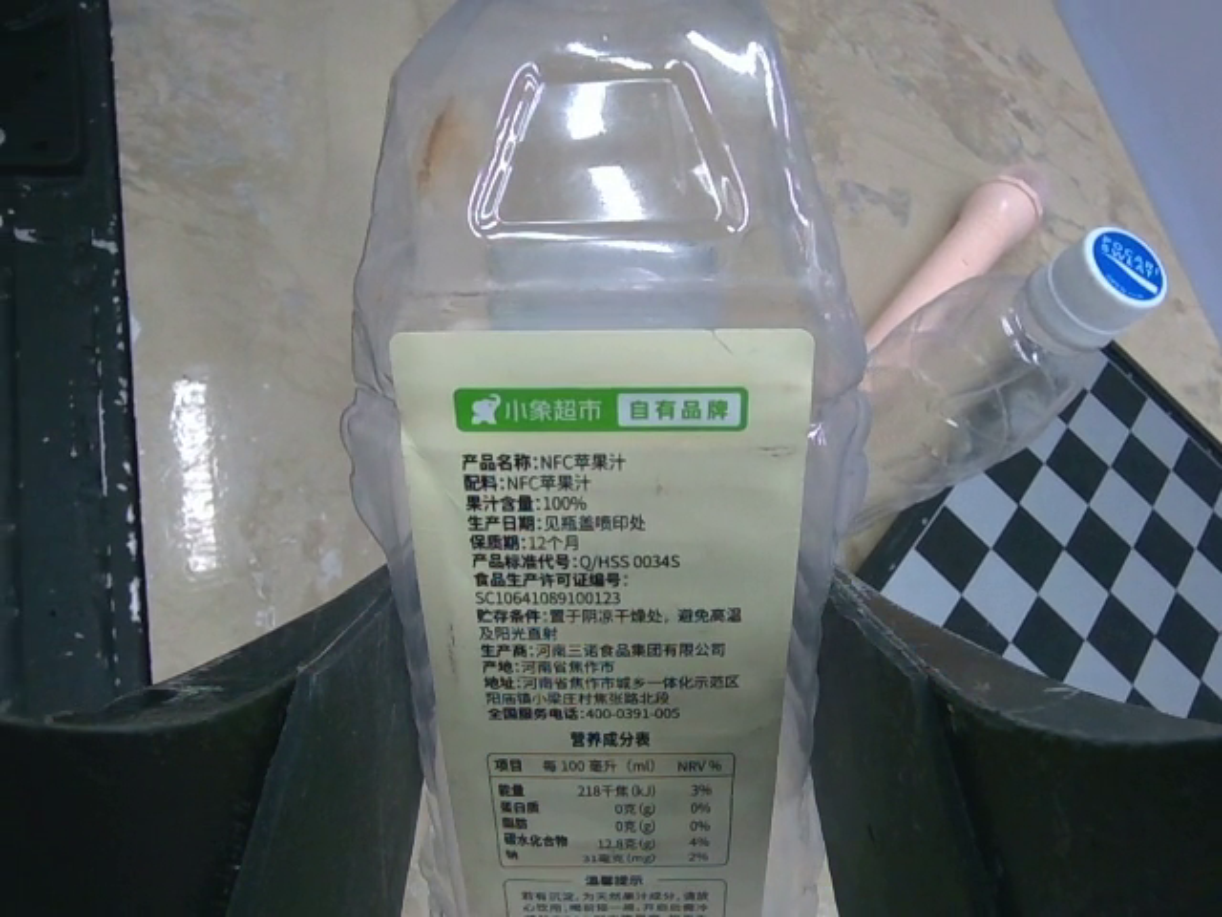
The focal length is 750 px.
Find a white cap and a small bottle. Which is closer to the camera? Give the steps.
White cap: at (1104, 281), depth ≈ 21.6 cm
Small bottle: at (969, 381), depth ≈ 25.7 cm
Compare the depths: 21.6 < 25.7
Answer: white cap
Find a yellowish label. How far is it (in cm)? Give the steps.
Position in the image: (604, 478)
Edges: (426, 623), (789, 623)
Size in the image = 789 - 426 = 363 px
Real size ≈ 4.9 cm
Depth = focal length × real size / size in the image = 750 × 4.9 / 363 = 10.1 cm
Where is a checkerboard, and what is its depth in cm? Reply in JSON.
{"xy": [1072, 558], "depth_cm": 42.0}
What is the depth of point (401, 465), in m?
0.094
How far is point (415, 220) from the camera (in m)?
0.095
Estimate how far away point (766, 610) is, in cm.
10.2
